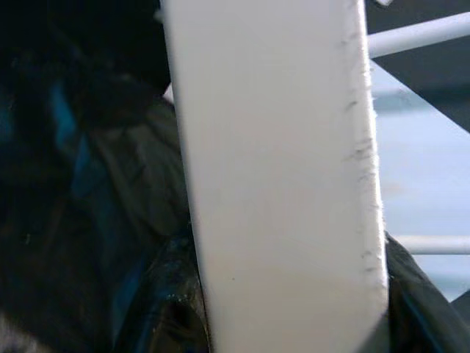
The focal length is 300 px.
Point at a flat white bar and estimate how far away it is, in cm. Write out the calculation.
Location: (279, 184)
Edge pixels: (188, 184), (378, 166)
Span in the image = sqrt((378 - 188)**2 + (184 - 166)**2) = 191 px
True span ~ 3.9 cm
Distance from the camera = focal length * true span / span in the image = 300 * 3.9 / 191 = 6.1 cm
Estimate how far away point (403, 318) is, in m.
0.061
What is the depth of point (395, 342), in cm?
6.1
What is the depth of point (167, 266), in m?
0.070
